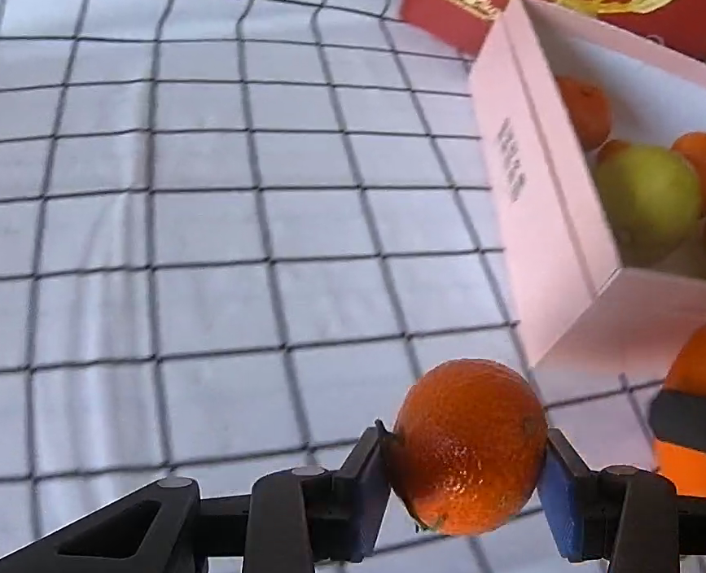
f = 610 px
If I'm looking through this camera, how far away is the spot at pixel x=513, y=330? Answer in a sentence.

From the lens, the spot at pixel x=513, y=330 is about 25.1 centimeters away.

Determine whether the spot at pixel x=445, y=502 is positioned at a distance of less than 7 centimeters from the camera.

No

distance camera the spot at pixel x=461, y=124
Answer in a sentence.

In camera coordinates, the spot at pixel x=461, y=124 has a depth of 32.6 centimeters.

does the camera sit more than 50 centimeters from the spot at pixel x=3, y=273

No

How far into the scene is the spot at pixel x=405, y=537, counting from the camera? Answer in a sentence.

Measured from the camera, the spot at pixel x=405, y=537 is 18.9 centimeters away.

